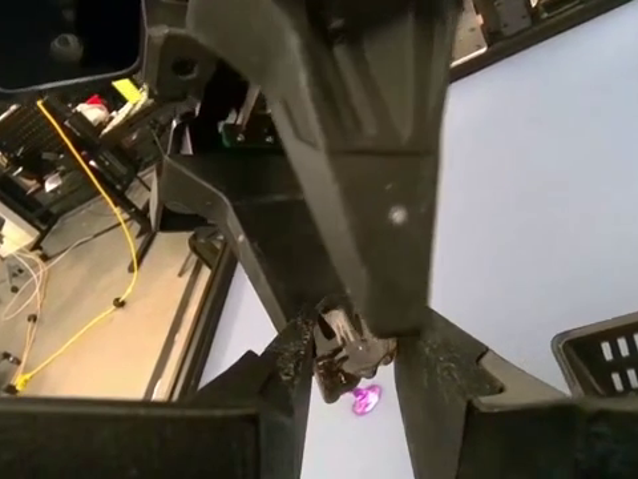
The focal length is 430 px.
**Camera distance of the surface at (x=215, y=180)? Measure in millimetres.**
Somewhere near 127 mm.

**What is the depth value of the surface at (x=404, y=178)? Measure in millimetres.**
78 mm, roughly.

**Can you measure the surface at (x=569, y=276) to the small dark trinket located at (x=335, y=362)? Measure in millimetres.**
~250 mm

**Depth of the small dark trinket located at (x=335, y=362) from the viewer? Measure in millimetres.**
The depth is 99 mm.

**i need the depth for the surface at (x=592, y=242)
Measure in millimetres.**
It's roughly 298 mm from the lens.

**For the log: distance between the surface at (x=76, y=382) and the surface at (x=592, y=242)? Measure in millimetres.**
approx 2254 mm

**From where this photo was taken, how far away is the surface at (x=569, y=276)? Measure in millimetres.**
291 mm or so.

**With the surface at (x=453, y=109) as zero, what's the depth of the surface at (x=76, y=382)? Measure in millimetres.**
My estimate is 1476 mm.

